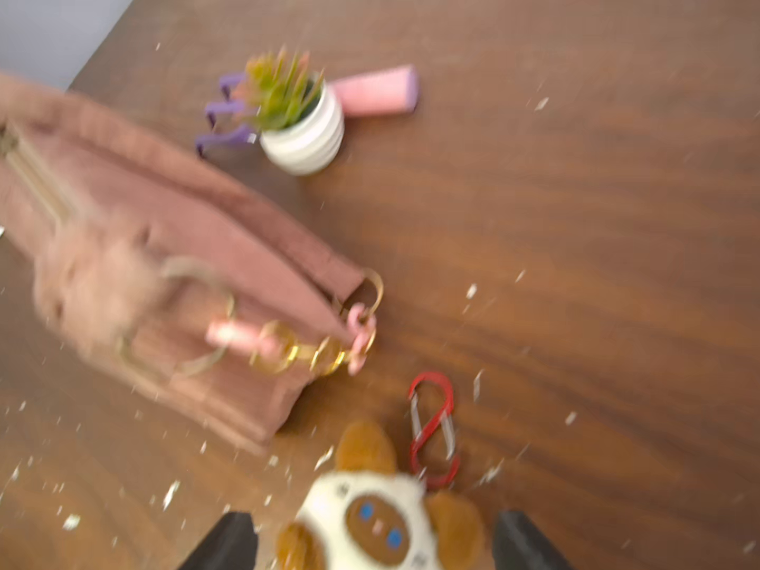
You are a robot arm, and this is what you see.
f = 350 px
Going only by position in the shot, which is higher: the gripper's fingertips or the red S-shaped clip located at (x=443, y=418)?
The red S-shaped clip located at (x=443, y=418).

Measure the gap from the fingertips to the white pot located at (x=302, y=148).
24 cm.

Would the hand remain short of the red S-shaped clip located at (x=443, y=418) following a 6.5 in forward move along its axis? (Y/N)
N.

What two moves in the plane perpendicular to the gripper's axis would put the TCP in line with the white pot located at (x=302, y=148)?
Left 5 cm / up 8 cm.

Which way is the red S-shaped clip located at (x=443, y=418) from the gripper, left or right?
Right.

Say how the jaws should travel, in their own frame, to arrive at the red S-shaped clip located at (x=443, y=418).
Right 4 cm / down 4 cm / forward 9 cm.

